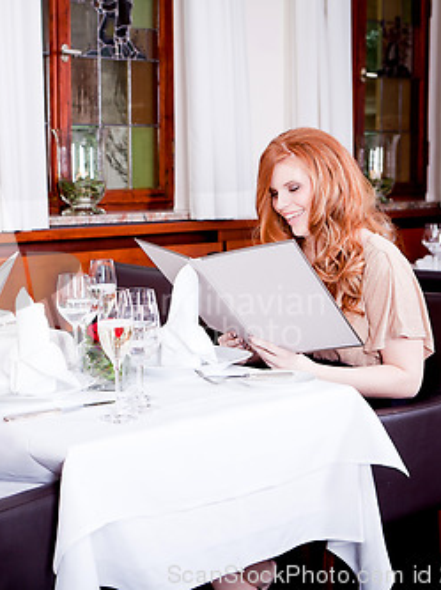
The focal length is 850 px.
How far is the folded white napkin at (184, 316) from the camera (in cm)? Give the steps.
Edges: (178, 272), (198, 367)
True size: about 21.4 cm
Size in pixels = sqrt((198 - 178)^2 + (367 - 272)^2) = 97 px
Distance from the camera = focal length * true size / size in pixels = 850 * 21.4 / 97 = 187.5 cm
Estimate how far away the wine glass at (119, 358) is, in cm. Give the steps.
Edges: (116, 292), (120, 423)
True size: about 23.5 cm
Size in pixels = sqrt((120 - 116)^2 + (423 - 292)^2) = 131 px
Distance from the camera = focal length * true size / size in pixels = 850 * 23.5 / 131 = 152.5 cm
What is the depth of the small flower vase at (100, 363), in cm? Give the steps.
Edges: (84, 344), (113, 389)
True size: about 11.5 cm
Size in pixels = sqrt((113 - 84)^2 + (389 - 344)^2) = 54 px
Distance from the camera = focal length * true size / size in pixels = 850 * 11.5 / 54 = 181.0 cm
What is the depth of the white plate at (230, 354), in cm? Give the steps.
Edges: (213, 349), (252, 355)
True size: about 8.8 cm
Size in pixels = sqrt((252 - 213)^2 + (355 - 349)^2) = 39 px
Distance from the camera = focal length * true size / size in pixels = 850 * 8.8 / 39 = 191.8 cm
